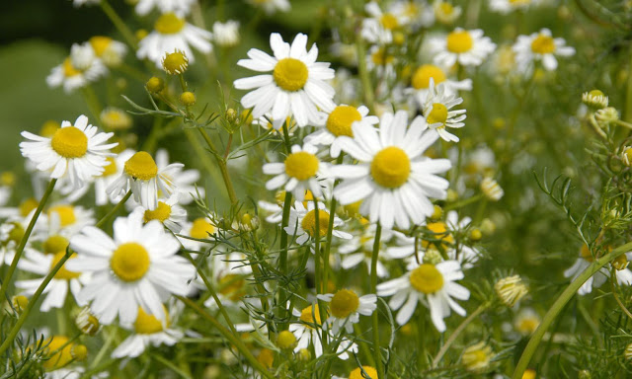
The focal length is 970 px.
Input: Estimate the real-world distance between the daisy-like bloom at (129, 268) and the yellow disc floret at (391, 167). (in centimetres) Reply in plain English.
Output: The direct distance between the daisy-like bloom at (129, 268) and the yellow disc floret at (391, 167) works out to 5.2 centimeters.
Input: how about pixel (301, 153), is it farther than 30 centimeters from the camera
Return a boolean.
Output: false
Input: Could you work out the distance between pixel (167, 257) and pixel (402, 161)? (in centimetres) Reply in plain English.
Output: Pixel (402, 161) lies at a distance from pixel (167, 257) of about 4.8 centimeters.
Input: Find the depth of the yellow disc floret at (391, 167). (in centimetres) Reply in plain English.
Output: The camera's distance to the yellow disc floret at (391, 167) comes out to 18.5 centimeters.
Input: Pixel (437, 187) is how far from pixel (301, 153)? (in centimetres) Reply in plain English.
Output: Measured point to point, pixel (301, 153) and pixel (437, 187) are 2.8 centimeters apart.
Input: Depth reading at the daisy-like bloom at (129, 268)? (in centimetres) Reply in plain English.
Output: Relative to the camera, the daisy-like bloom at (129, 268) sits at a depth of 17.9 centimeters.
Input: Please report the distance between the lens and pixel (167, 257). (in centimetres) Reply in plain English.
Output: Relative to the camera, pixel (167, 257) sits at a depth of 18.4 centimeters.
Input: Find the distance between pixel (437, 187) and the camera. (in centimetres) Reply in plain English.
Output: Seen from the camera, pixel (437, 187) lies at a depth of 18.4 centimeters.
